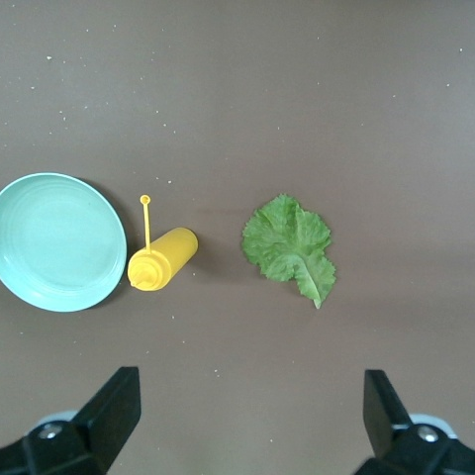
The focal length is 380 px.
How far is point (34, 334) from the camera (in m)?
0.58
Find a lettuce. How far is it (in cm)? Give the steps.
Location: (285, 237)
Opposite edges: (250, 219), (334, 271)
Span in the image = sqrt((334 - 250)**2 + (271 - 219)**2) = 99 px
True span ~ 14.3 cm
Depth = focal length * true span / span in the image = 380 * 14.3 / 99 = 54.9 cm
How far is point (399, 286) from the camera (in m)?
0.56
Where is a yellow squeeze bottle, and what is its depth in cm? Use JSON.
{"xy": [155, 262], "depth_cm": 40.8}
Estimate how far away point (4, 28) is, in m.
0.50
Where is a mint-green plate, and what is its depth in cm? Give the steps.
Location: (54, 237)
Opposite edges: (55, 173), (55, 311)
Span in the image = 311 - 173 = 138 px
True span ~ 19.9 cm
Depth = focal length * true span / span in the image = 380 * 19.9 / 138 = 54.8 cm
